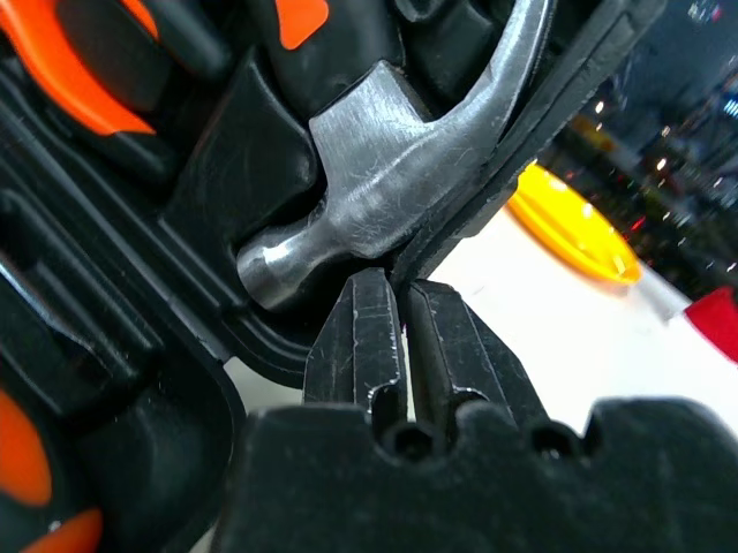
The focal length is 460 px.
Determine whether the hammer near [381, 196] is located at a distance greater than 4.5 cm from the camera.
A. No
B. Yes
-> B.
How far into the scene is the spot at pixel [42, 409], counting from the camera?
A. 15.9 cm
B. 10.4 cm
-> B.
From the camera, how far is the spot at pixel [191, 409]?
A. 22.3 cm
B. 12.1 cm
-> B.
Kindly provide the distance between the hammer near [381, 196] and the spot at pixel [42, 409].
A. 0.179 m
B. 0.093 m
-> B.
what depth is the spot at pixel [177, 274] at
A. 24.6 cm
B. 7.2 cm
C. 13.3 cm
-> C.
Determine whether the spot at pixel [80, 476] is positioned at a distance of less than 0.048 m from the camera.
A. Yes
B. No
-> B.
